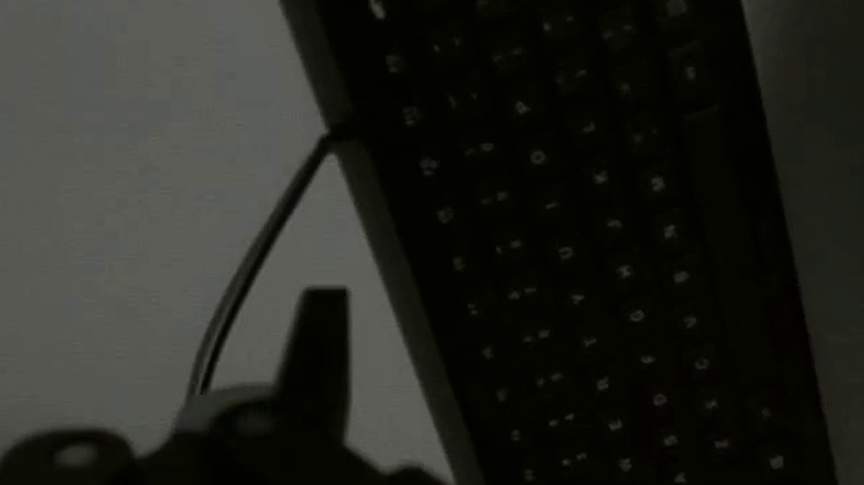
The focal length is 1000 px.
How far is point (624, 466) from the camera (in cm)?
39.9
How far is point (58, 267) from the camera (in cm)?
38.2
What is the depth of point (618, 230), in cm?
36.3
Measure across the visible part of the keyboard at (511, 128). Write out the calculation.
True span ≈ 14.8 cm
Edges: (346, 162), (756, 79)
Span in the image = √((756 − 346)² + (162 − 79)²) = 418 px
